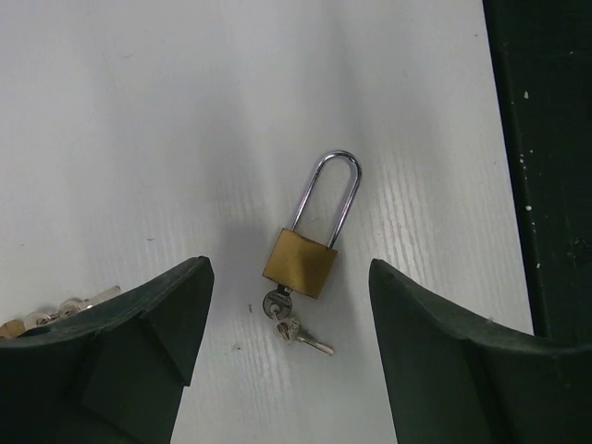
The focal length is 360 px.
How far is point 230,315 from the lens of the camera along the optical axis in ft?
0.616

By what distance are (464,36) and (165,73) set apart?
15.3 centimetres

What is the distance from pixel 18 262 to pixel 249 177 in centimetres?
12.9

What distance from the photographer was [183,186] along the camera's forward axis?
0.185 m

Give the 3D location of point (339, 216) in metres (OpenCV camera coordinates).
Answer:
(0.020, -0.004, 0.185)

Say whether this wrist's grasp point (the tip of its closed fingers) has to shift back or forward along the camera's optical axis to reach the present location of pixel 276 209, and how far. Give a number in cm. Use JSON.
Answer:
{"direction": "forward", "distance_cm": 3.6}

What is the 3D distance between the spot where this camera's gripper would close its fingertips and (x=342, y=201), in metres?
0.052

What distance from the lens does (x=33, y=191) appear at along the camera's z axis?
0.185 m

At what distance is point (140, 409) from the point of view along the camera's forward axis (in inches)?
3.36

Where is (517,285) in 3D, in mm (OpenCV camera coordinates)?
(113, 31, 186)

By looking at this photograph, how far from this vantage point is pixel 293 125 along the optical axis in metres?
0.183

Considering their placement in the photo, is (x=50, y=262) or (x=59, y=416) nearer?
(x=59, y=416)

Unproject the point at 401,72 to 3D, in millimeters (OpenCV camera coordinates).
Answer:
(51, -77, 182)

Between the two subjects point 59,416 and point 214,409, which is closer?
point 59,416

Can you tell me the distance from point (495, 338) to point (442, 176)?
0.128 m

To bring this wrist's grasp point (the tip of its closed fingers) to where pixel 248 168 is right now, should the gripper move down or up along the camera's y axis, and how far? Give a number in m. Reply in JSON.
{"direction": "up", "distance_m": 0.045}

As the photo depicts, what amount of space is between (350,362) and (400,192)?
3.60 inches

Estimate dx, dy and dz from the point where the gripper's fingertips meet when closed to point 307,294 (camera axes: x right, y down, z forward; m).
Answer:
(0.008, 0.017, 0.026)

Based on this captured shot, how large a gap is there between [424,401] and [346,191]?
0.391ft

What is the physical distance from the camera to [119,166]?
0.185 metres

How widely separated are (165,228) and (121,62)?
8.7 centimetres

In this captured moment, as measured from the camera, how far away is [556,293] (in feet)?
0.608

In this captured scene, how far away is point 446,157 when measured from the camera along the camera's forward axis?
184 millimetres

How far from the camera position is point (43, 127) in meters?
0.184
